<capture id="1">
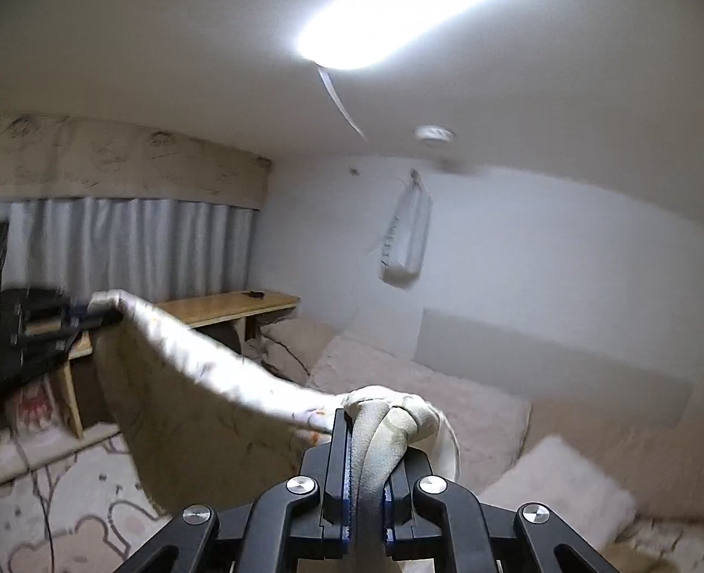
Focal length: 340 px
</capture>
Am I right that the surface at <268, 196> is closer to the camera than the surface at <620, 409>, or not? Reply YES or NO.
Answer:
NO
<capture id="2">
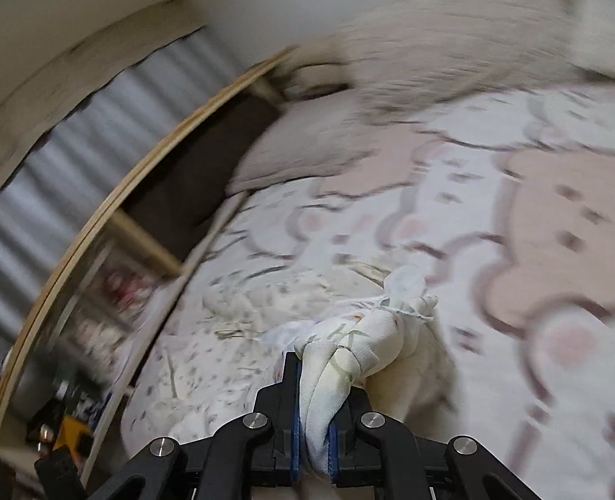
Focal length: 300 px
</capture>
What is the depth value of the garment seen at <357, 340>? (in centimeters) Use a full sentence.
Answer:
In this image, the depth of the garment seen at <357, 340> is roughly 10.1 cm.
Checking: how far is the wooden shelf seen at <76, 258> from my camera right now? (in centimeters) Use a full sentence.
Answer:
From where the picture was taken, the wooden shelf seen at <76, 258> is about 53.1 cm away.
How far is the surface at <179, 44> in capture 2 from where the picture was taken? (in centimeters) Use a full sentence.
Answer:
Relative to the camera, the surface at <179, 44> in capture 2 sits at a depth of 102.1 cm.
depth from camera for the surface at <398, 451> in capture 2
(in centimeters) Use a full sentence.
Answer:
The depth of the surface at <398, 451> in capture 2 is 5.7 cm.
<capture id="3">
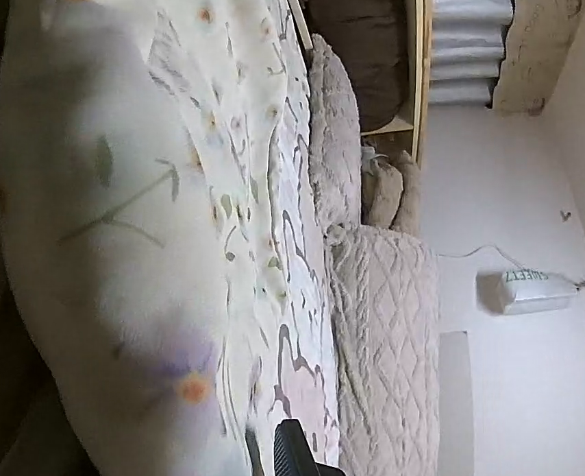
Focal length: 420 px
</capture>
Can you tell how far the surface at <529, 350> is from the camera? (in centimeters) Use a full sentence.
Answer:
The surface at <529, 350> is at a depth of 118.5 cm.
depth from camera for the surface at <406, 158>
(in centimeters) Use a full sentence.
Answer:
Looking through the camera, the surface at <406, 158> is about 115.1 cm away.
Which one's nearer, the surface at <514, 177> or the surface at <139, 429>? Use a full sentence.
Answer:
Of the surface at <514, 177> and the surface at <139, 429>, nearest the camera position is the surface at <139, 429>.
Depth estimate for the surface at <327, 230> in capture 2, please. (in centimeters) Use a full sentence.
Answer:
Relative to the camera, the surface at <327, 230> in capture 2 sits at a depth of 54.3 cm.
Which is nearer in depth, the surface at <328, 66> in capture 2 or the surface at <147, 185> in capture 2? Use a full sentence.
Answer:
In the depth comparison of the surface at <328, 66> in capture 2 and the surface at <147, 185> in capture 2, the closer one is the surface at <147, 185> in capture 2.
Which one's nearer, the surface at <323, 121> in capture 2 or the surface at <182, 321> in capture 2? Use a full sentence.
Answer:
Weighing the surface at <323, 121> in capture 2 against the surface at <182, 321> in capture 2 for camera distance, the nearer is the surface at <182, 321> in capture 2.
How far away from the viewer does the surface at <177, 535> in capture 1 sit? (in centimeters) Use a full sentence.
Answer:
The surface at <177, 535> in capture 1 sits 4.8 cm from the camera.
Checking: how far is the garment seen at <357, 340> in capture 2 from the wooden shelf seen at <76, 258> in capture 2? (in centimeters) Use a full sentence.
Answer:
Measured in 3D, the distance from the garment seen at <357, 340> in capture 2 to the wooden shelf seen at <76, 258> in capture 2 is 68.8 cm.
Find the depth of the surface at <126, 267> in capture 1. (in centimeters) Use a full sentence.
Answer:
The picture puts the surface at <126, 267> in capture 1 at a depth of 101.1 cm.
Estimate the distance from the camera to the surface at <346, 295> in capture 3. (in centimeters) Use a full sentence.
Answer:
From where the picture was taken, the surface at <346, 295> in capture 3 is about 88.0 cm away.
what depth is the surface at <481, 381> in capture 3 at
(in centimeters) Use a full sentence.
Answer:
In camera coordinates, the surface at <481, 381> in capture 3 has a depth of 118.2 cm.
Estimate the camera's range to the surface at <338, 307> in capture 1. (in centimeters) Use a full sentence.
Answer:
In camera coordinates, the surface at <338, 307> in capture 1 has a depth of 140.3 cm.
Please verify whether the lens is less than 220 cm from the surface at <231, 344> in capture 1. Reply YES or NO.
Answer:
YES
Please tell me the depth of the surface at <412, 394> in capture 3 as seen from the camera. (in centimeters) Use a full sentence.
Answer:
The distance from the camera to the surface at <412, 394> in capture 3 is 90.6 cm.
